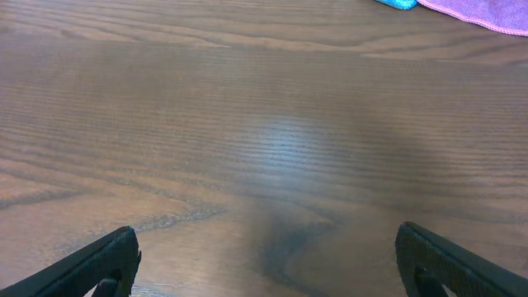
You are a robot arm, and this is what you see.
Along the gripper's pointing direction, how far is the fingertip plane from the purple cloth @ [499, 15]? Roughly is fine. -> 26 cm.
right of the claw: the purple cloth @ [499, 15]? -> Yes.
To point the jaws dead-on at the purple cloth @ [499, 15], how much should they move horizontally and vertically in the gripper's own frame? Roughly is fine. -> Right by 26 cm and up by 8 cm.
